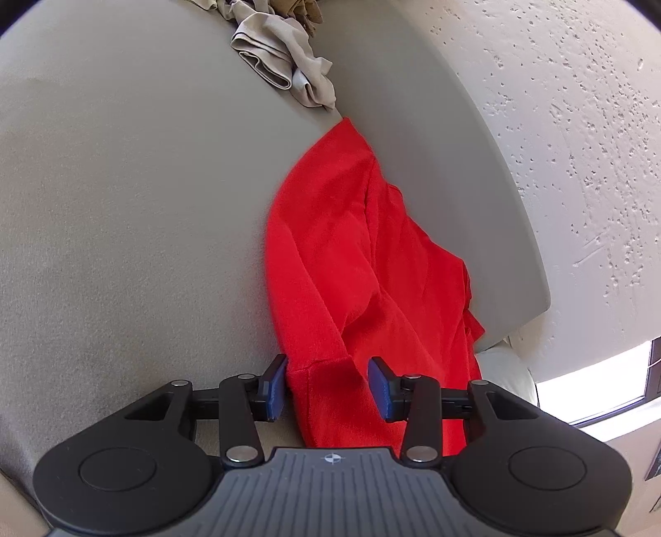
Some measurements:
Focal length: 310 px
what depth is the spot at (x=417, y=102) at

The range from the camera to the spot at (x=417, y=102) is 48.0 centimetres.

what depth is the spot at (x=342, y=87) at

The range from the camera to the spot at (x=342, y=87) is 47.6 centimetres.

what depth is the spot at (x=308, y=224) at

The range from the camera to the spot at (x=308, y=224) is 23.3 centimetres.

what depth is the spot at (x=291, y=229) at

The range from the camera to the spot at (x=291, y=229) is 21.3 centimetres.

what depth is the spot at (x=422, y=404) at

The range from the camera to the spot at (x=422, y=404) is 8.4 centimetres.

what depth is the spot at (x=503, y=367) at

The range from the camera to the spot at (x=503, y=367) is 59.0 centimetres.

